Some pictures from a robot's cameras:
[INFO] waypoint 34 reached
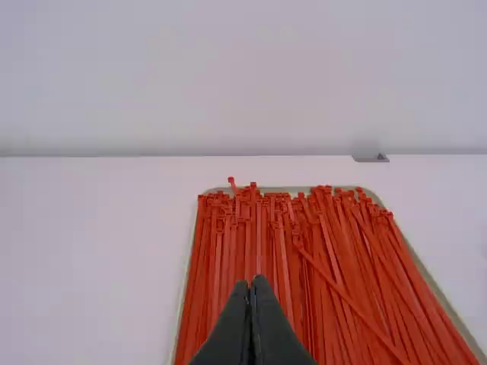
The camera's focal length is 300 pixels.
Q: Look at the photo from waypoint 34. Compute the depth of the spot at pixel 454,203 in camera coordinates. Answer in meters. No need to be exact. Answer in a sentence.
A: From where the picture was taken, the spot at pixel 454,203 is about 0.44 m away.
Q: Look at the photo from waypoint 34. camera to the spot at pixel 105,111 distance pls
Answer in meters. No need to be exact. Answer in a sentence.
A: As far as I can tell, the spot at pixel 105,111 is 0.54 m from the camera.
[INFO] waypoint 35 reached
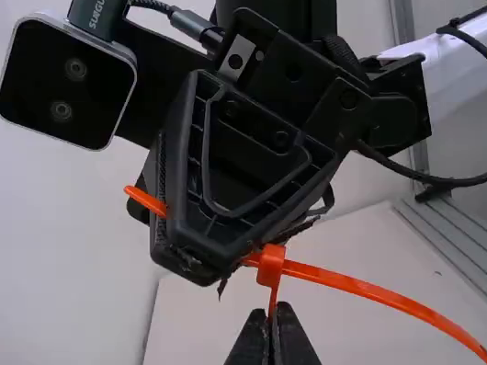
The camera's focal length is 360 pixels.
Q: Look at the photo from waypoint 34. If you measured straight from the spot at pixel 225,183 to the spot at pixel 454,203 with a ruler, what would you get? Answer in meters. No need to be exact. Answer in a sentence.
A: In the real scene, the spot at pixel 225,183 and the spot at pixel 454,203 are separated by 0.35 m, point to point.
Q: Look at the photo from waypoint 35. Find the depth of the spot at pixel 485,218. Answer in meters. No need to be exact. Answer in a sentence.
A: The spot at pixel 485,218 has a depth from the camera of 1.06 m.
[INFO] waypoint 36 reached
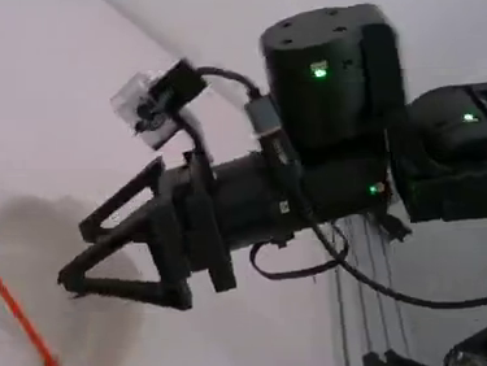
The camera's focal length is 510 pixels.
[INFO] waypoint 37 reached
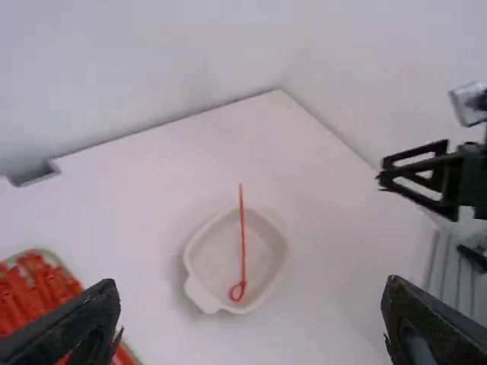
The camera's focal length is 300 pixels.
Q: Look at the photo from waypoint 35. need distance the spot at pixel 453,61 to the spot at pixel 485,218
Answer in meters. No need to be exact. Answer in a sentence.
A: The estimated distance from the spot at pixel 485,218 to the spot at pixel 453,61 is 1.03 m.
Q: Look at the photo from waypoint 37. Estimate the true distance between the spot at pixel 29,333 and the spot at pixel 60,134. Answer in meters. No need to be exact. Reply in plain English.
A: Straight-line distance, the spot at pixel 29,333 to the spot at pixel 60,134: 0.51 m.
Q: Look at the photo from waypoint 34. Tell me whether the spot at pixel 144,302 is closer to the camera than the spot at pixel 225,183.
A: yes
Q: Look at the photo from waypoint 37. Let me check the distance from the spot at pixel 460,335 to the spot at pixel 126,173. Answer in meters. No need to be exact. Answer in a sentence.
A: The direct distance between the spot at pixel 460,335 and the spot at pixel 126,173 works out to 0.54 m.
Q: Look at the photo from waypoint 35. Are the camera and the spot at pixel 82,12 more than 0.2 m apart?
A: no
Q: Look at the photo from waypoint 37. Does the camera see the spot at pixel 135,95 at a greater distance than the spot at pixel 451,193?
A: yes
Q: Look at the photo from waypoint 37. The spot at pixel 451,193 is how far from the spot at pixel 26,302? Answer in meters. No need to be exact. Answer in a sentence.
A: The real-world distance between the spot at pixel 26,302 and the spot at pixel 451,193 is approximately 0.47 m.
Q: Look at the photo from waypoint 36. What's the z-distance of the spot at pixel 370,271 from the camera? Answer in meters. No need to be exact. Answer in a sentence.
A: The spot at pixel 370,271 has a depth from the camera of 0.78 m.
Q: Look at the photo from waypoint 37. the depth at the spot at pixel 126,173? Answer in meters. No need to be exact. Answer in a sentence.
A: The range from the camera to the spot at pixel 126,173 is 0.53 m.
